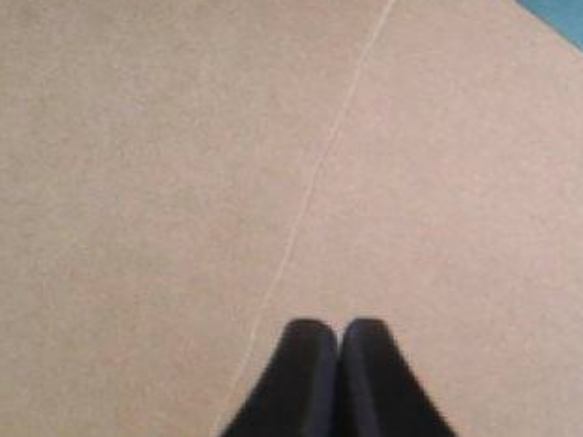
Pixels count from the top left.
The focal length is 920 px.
**Range to the spot at <83, 385> in cm? Answer in JSON.**
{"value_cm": 24.8}

**How far does the spot at <83, 385> sit from the spot at <546, 30> in cm? Answer in JSON.**
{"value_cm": 15.5}

**Report the depth value at the spot at <402, 372>. In cm, please. Answer in JSON.**
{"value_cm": 10.4}

**Estimate the true distance between the spot at <64, 267> and the spot at <53, 83>. In cm, please. Answer in JSON.**
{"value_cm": 5.1}

